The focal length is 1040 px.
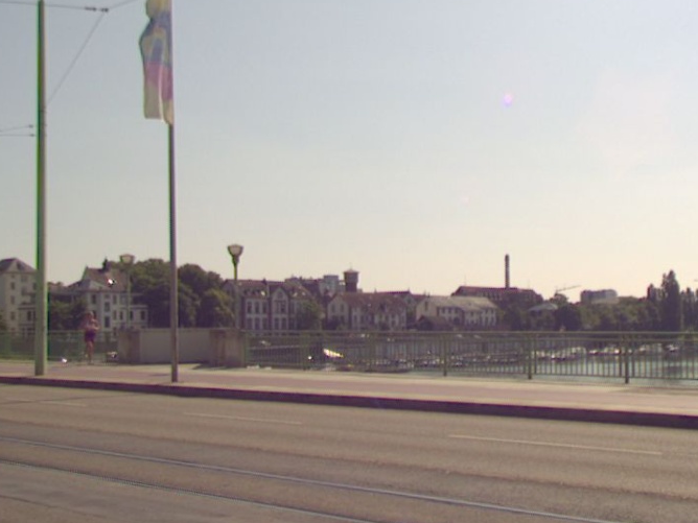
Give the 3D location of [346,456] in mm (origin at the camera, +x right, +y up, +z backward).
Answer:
(-14, -2132, -11616)

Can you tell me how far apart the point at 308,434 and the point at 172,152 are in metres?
12.1

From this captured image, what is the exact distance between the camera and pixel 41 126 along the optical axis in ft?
95.2

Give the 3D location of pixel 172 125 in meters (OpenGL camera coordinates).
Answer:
(-4.09, 3.06, -24.76)

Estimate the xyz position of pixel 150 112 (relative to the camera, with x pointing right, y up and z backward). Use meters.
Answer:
(-4.41, 3.25, -23.88)

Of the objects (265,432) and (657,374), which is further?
(657,374)

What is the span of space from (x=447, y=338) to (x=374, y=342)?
2.45 m

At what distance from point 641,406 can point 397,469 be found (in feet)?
26.9

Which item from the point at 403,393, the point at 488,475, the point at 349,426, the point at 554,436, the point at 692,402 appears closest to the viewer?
the point at 488,475

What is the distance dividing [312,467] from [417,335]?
51.2 ft

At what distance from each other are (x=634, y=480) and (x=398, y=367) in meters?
16.3

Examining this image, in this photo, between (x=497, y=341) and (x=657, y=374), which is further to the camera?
(x=497, y=341)

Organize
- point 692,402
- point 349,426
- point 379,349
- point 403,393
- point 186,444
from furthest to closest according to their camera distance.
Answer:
point 379,349
point 403,393
point 692,402
point 349,426
point 186,444

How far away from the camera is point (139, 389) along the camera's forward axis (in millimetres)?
24322

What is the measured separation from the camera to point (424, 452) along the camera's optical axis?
12009mm

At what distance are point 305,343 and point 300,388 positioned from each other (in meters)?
5.55

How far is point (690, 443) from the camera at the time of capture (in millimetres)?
12990

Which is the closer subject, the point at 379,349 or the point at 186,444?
the point at 186,444

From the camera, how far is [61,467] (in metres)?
10.4

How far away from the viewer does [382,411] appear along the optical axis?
18.9 m

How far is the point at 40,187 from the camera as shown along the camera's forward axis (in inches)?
1137

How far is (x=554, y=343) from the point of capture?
22.6m

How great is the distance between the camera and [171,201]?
81.0 feet
